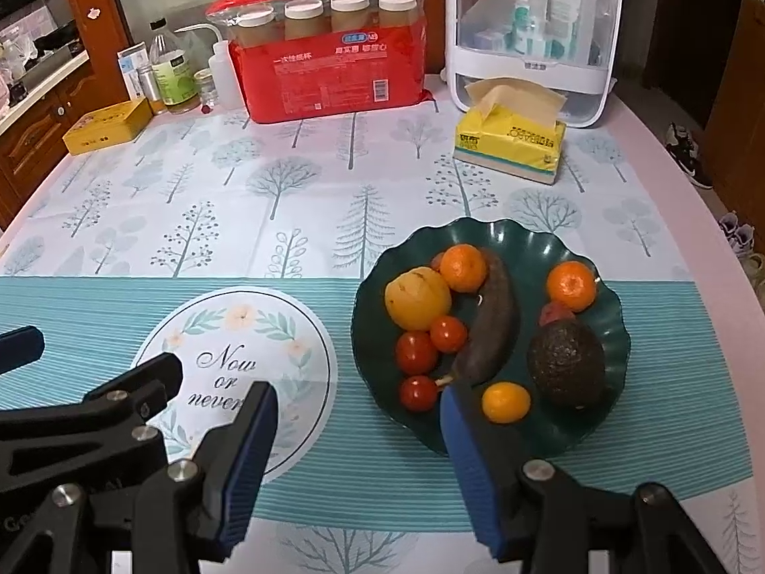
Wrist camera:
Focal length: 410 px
1. is the yellow fruit at (418, 296) over 2 centimeters wide
yes
2. If I'm looking through this camera, how far away is the dark green scalloped plate? Tell me briefly.
Roughly 26.7 centimeters.
3. What distance separates the dark green scalloped plate at (549, 429) from the dark avocado at (564, 359)? Tell me briefly.
5.4 centimeters
